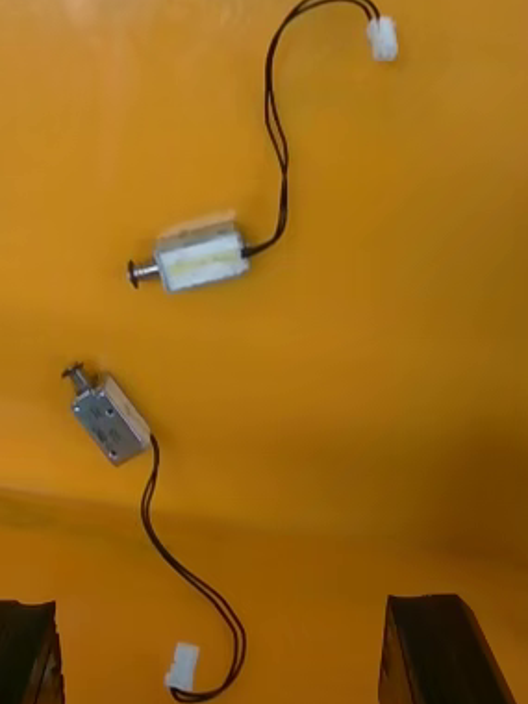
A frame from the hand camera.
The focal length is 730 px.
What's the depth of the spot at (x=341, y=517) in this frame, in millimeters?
209
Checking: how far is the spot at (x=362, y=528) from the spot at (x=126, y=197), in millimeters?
112
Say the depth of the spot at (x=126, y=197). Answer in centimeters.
17.1
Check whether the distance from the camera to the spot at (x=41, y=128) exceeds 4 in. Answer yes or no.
yes
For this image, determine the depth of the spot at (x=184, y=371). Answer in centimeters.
19.0
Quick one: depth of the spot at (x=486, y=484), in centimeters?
20.7
